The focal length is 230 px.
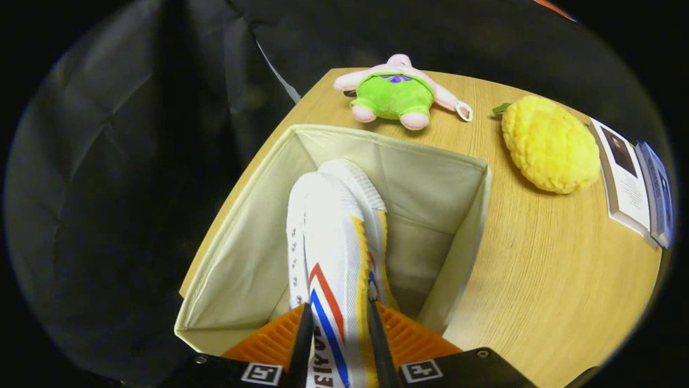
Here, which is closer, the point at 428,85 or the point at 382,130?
the point at 428,85

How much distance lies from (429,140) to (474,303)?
12.36 inches

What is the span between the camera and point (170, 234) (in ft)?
2.233

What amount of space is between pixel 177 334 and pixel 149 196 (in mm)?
706

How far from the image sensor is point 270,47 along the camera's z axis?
0.762m

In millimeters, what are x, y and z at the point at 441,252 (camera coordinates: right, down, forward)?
(125, 84, 271)

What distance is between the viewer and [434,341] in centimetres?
8.1

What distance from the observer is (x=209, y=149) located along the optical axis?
788 millimetres

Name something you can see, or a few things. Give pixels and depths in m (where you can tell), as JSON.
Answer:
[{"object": "yellow knitted ball-like toy", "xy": [550, 145]}, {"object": "table", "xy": [551, 268]}, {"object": "open cream fabric storage box", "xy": [445, 232], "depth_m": 0.276}, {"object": "white canvas shoe", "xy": [333, 247]}]

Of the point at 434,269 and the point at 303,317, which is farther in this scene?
the point at 434,269

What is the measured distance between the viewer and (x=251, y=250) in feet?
0.713

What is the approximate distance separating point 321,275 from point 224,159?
0.910 metres

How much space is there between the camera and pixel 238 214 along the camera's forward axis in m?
0.197

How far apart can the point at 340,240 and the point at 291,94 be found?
1116mm

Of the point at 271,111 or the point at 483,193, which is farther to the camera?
the point at 271,111

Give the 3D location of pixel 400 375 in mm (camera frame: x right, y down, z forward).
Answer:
(21, 73, 56)

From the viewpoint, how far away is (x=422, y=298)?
25.1 centimetres

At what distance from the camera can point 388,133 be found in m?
0.431
